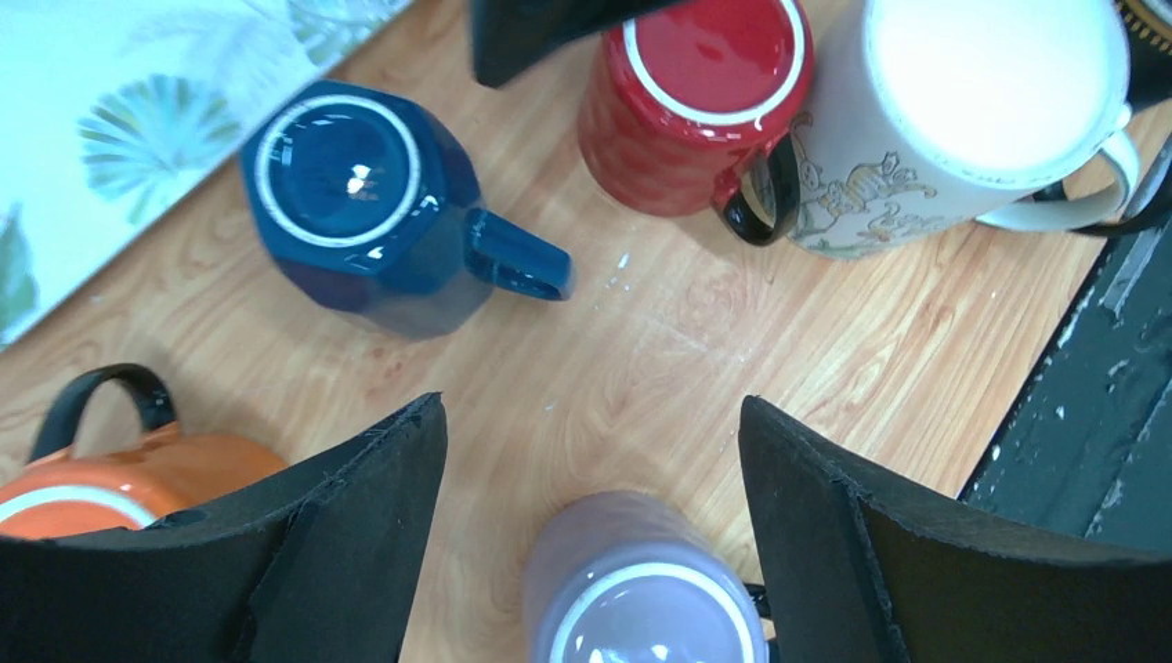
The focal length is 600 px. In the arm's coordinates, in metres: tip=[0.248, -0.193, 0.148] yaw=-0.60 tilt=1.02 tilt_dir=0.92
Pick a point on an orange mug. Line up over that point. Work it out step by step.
Orange mug: at (75, 496)
Going straight down, the gripper lands at: (568, 410)
Offset right in the image ≈ -0.156 m
Offset up in the image ≈ -0.029 m
Image right, in the arm's axes = (cos(yaw), sin(yaw)) = (cos(-0.60), sin(-0.60)) = (0.825, -0.565)
Image up, in the arm's axes = (-sin(yaw), cos(yaw)) = (0.565, 0.825)
Move = offset right × image right + offset up × image up = -0.156 × (0.825, -0.565) + (-0.029) × (0.565, 0.825) = (-0.145, 0.064) m
Goal = tip + move = (0.248, -0.193) + (-0.145, 0.064) = (0.103, -0.129) m
Distance to move = √((-0.145)² + 0.064²) = 0.158 m
Lined up to begin with (within 0.02 m)? 0.158 ≥ 0.02, so no
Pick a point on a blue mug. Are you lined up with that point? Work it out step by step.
Blue mug: at (384, 238)
Going straight down, the gripper lands at: (568, 410)
Offset right in the image ≈ -0.059 m
Offset up in the image ≈ 0.049 m
Image right, in the arm's axes = (cos(yaw), sin(yaw)) = (cos(-0.60), sin(-0.60)) = (0.825, -0.565)
Image up, in the arm's axes = (-sin(yaw), cos(yaw)) = (0.565, 0.825)
Move = offset right × image right + offset up × image up = -0.059 × (0.825, -0.565) + 0.049 × (0.565, 0.825) = (-0.021, 0.074) m
Goal = tip + move = (0.248, -0.193) + (-0.021, 0.074) = (0.227, -0.119) m
Distance to move = √((-0.021)² + 0.074²) = 0.077 m
Lined up (within 0.02 m)? 0.077 ≥ 0.02, so no
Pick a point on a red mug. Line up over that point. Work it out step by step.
Red mug: at (701, 75)
Going straight down, the gripper lands at: (568, 410)
Offset right in the image ≈ 0.044 m
Offset up in the image ≈ 0.123 m
Image right, in the arm's axes = (cos(yaw), sin(yaw)) = (cos(-0.60), sin(-0.60)) = (0.825, -0.565)
Image up, in the arm's axes = (-sin(yaw), cos(yaw)) = (0.565, 0.825)
Move = offset right × image right + offset up × image up = 0.044 × (0.825, -0.565) + 0.123 × (0.565, 0.825) = (0.106, 0.077) m
Goal = tip + move = (0.248, -0.193) + (0.106, 0.077) = (0.354, -0.116) m
Distance to move = √(0.106² + 0.077²) = 0.131 m
Lined up to begin with (within 0.02 m)? 0.131 ≥ 0.02, so no
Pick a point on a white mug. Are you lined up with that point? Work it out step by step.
White mug: at (966, 104)
Going straight down, the gripper lands at: (568, 410)
Offset right in the image ≈ 0.131 m
Offset up in the image ≈ 0.106 m
Image right, in the arm's axes = (cos(yaw), sin(yaw)) = (cos(-0.60), sin(-0.60)) = (0.825, -0.565)
Image up, in the arm's axes = (-sin(yaw), cos(yaw)) = (0.565, 0.825)
Move = offset right × image right + offset up × image up = 0.131 × (0.825, -0.565) + 0.106 × (0.565, 0.825) = (0.168, 0.013) m
Goal = tip + move = (0.248, -0.193) + (0.168, 0.013) = (0.416, -0.180) m
Distance to move = √(0.168² + 0.013²) = 0.169 m
Lined up (within 0.02 m)? 0.169 ≥ 0.02, so no
